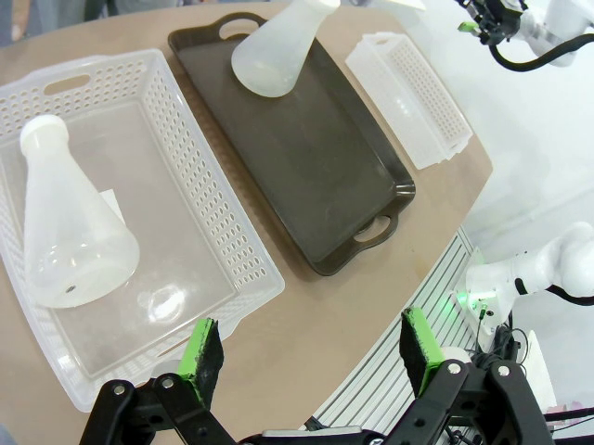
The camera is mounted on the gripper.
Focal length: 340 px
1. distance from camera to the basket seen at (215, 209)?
32.7 cm
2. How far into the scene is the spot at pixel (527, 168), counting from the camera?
127.1 cm
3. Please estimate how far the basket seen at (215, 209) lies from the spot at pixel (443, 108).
62.1 cm
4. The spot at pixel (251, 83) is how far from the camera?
44.1 cm
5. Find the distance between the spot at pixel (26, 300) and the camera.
18.1 cm
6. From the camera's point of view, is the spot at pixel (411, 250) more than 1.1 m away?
nope
